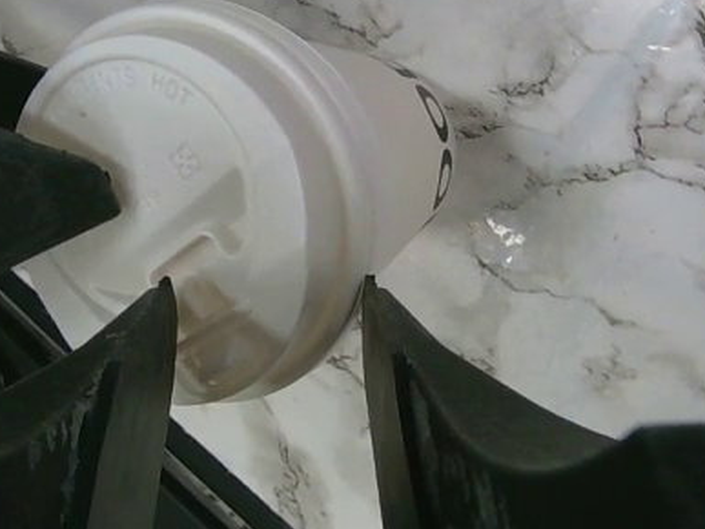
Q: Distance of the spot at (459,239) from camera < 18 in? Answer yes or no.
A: yes
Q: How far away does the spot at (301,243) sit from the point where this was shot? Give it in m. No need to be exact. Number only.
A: 0.13
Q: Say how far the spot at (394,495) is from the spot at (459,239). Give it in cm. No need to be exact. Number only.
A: 15
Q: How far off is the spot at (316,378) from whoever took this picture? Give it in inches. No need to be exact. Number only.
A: 11
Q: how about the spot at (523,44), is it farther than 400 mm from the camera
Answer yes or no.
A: no
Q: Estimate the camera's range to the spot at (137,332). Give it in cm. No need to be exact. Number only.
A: 12
